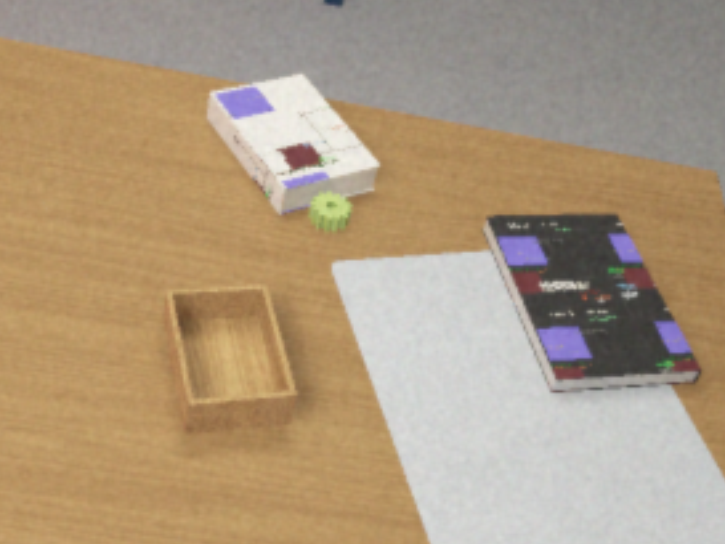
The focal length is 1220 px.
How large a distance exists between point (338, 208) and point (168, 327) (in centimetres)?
24.8

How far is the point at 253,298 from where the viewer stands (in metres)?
1.145

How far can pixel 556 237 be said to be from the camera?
1.301 meters

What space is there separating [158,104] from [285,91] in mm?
143

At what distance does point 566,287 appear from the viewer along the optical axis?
4.089 feet

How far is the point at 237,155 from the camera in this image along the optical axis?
4.358ft

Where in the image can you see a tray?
[227, 359]

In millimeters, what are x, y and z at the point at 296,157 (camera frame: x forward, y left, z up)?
(1294, 70, 121)

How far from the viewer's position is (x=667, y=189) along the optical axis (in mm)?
1431

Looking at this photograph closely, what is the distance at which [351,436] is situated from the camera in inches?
42.70

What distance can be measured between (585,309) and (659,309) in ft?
0.271

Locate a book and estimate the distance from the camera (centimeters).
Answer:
(588, 303), 123.5 centimeters

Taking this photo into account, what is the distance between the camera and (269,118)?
133.5cm

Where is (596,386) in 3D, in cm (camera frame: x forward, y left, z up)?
(117.6, -22.5, -11.0)

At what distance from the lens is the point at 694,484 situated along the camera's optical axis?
1114 millimetres
